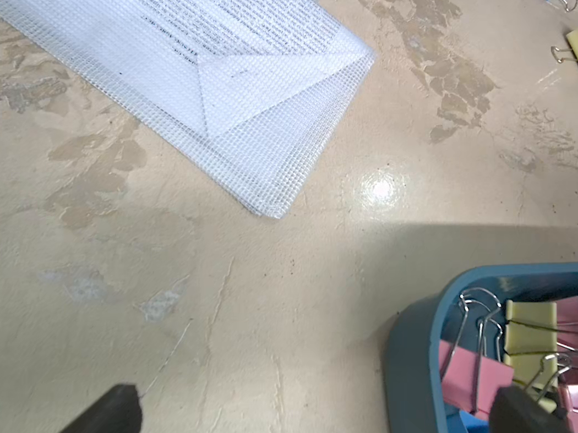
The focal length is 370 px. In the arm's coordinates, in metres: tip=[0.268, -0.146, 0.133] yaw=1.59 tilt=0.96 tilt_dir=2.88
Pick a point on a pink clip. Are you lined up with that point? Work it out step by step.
Pink clip: at (496, 373)
Spot straight below the gripper: (239, 390)
Gap right in the picture ≈ 0.135 m
Gap up in the picture ≈ 0.007 m
Picture right, in the arm's axes = (cos(yaw), sin(yaw)) = (cos(1.59), sin(1.59)) = (-0.019, 1.000)
Picture up, in the arm's axes = (-sin(yaw), cos(yaw)) = (-1.000, -0.019)
Move = gap right * picture right + gap up * picture up = 0.135 * (-0.019, 1.000) + 0.007 * (-1.000, -0.019) = (-0.010, 0.135) m
New position = tip + move = (0.268, -0.146) + (-0.010, 0.135) = (0.258, -0.011) m
Length of the move = sqrt((-0.010)^2 + 0.135^2) = 0.135 m
Lined up (within 0.02 m)? 0.135 >= 0.02, so no
